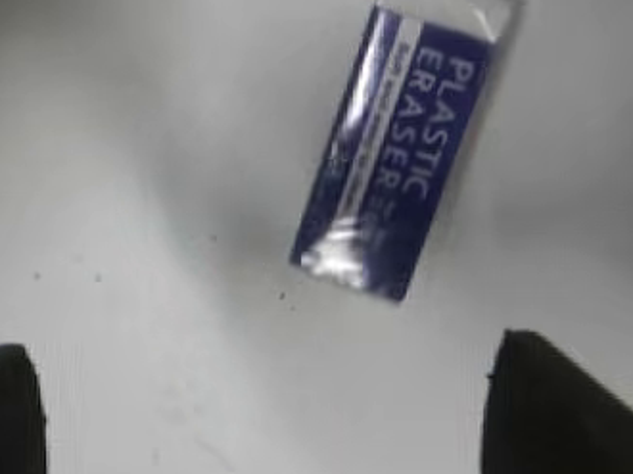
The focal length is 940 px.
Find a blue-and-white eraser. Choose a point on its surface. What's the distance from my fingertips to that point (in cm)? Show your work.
Where the fingertips would meet: pixel (265, 414), depth ≈ 12.1 cm
Blue-and-white eraser: pixel (438, 25), depth ≈ 13.2 cm
Forward = object depth - fingertip depth = 13.2 - 12.1 = 1.1 cm
Right of the fingertips ≈ 2.4 cm
Down from the fingertips ≈ -5.2 cm
Total distance = √(forward² + right² + down²) = √(1.1² + 2.4² + (-5.2)²) = 5.8 cm
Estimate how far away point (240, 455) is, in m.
0.164
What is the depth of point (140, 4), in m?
0.146
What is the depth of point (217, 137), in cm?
15.0
